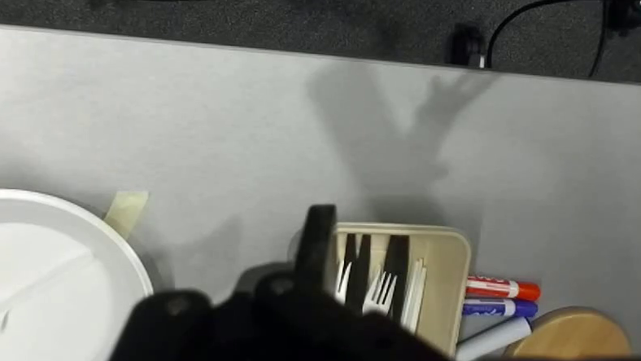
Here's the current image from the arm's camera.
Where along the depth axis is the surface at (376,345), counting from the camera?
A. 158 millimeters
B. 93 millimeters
B
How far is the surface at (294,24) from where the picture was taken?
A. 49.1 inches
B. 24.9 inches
A
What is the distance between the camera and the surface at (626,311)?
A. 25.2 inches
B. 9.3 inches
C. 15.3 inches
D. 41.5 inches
A
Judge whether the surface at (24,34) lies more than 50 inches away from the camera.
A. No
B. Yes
A
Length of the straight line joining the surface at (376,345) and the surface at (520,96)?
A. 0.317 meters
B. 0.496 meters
B
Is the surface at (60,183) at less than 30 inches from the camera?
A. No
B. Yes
B
